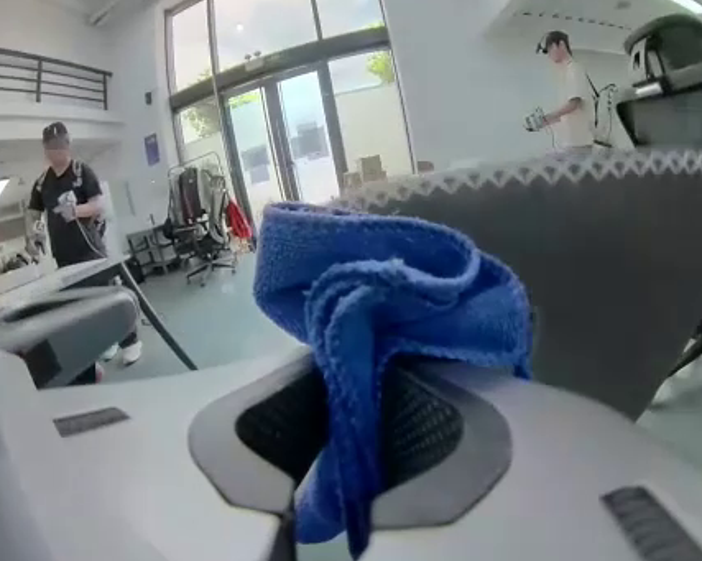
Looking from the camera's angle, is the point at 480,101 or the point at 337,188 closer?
the point at 480,101

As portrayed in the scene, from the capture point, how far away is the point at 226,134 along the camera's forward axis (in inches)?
119.14

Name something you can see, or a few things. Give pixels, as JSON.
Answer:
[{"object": "cloth", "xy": [397, 290]}, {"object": "chair", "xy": [607, 265]}]

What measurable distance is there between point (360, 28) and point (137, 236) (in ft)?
15.23

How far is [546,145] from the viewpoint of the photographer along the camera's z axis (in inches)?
95.29

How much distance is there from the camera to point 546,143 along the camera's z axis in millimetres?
2410

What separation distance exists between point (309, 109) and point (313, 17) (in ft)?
4.47

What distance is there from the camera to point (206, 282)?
283.7 centimetres

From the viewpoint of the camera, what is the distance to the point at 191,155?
10.678 ft

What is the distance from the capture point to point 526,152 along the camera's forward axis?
2.51 meters

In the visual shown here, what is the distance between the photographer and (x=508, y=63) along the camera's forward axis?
6.588ft

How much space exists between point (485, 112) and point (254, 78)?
3211 mm

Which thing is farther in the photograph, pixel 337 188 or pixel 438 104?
pixel 337 188

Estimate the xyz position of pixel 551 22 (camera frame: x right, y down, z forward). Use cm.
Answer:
(272.8, -326.9, 157.5)

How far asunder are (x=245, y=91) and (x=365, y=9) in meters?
2.07

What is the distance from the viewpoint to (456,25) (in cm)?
188.0

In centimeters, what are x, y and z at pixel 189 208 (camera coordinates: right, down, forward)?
(-225.6, -90.9, 303.9)
